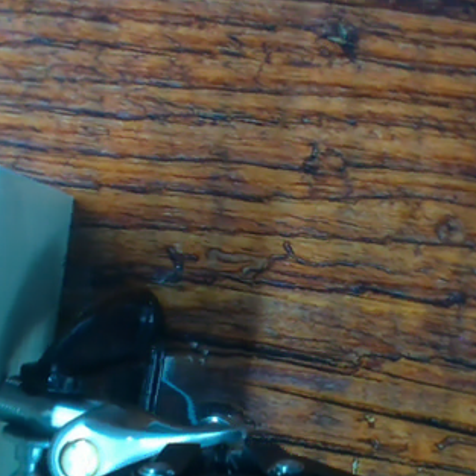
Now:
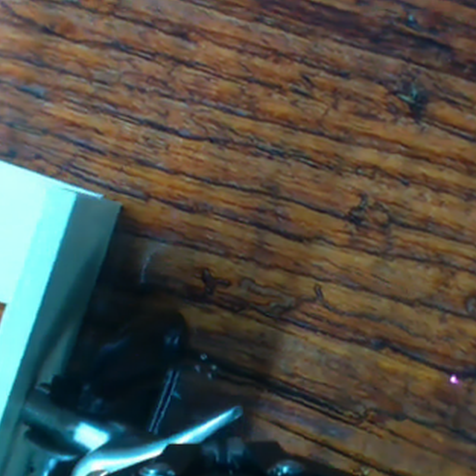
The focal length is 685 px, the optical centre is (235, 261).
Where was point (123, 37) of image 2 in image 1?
[44, 31]
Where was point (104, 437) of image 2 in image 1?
[81, 413]
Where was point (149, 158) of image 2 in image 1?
[92, 147]
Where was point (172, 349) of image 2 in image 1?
[149, 328]
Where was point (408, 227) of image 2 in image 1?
[364, 167]
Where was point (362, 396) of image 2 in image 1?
[353, 344]
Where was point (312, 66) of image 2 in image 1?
[237, 25]
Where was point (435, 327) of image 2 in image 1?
[411, 261]
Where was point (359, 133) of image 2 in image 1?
[297, 82]
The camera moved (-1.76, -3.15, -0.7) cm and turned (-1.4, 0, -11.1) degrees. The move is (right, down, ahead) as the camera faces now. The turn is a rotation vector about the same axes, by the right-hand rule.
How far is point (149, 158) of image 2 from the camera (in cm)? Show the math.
Match in image 1: (92, 147)
Lens distortion: small
Corrected for the turn = (92, 147) rotated by (1.4, 0, 11.1) degrees = (118, 104)
Parallax in y = 104 - 158 = -54 px
Pixels from centre = 104 - 261 = -157 px
Depth = (focal length × move down - pixels from centre × move ahead) / parallax = (685 × (-3.15) - (-157) × (-0.7)) / (-54) = (-2157.75 - 109.9) / (-54) = -2267.65 / (-54) = 42.0 cm
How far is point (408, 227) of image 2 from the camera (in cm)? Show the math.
Match in image 1: (364, 167)
Lens distortion: small
Corrected for the turn = (364, 167) rotated by (1.4, 0, 11.1) degrees = (382, 177)
Parallax in y = 177 - 227 = -50 px
Pixels from centre = 177 - 261 = -84 px
Depth = (focal length × move down - pixels from centre × move ahead) / parallax = (685 × (-3.15) - (-84) × (-0.7)) / (-50) = (-2157.75 - 58.8) / (-50) = -2216.55 / (-50) = 44.3 cm
